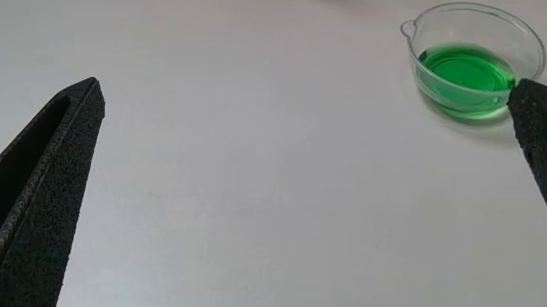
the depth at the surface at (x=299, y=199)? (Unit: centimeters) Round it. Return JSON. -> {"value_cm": 33}
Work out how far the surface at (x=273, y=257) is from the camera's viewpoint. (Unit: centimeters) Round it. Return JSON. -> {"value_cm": 31}
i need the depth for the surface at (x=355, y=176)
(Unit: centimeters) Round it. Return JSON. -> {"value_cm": 34}
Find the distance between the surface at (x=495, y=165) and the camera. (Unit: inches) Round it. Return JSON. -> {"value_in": 13}
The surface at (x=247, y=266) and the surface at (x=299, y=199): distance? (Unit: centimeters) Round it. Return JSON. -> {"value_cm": 5}
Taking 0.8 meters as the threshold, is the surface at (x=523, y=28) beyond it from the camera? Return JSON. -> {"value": false}
